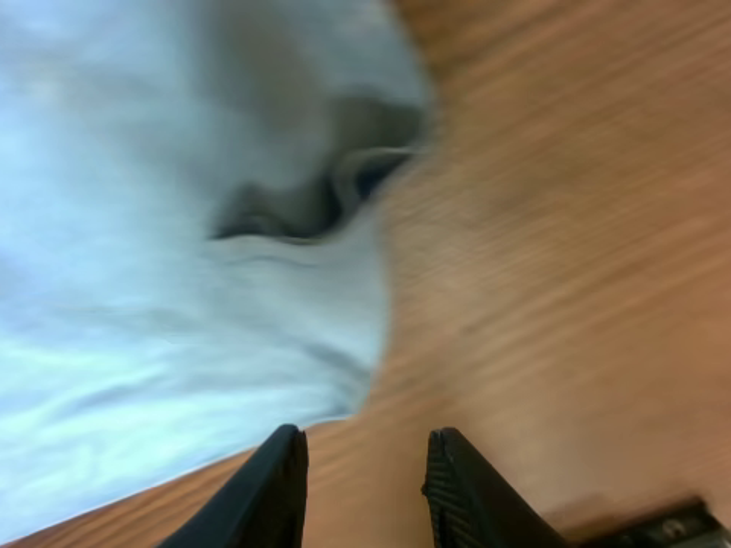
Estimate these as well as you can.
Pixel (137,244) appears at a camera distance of 15 cm.
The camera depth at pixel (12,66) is 12 cm.
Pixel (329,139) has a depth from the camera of 14 cm.
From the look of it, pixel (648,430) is 24 cm from the camera.
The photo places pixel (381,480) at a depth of 24 cm.
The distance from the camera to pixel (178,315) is 17 cm.
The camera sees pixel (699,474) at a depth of 27 cm.
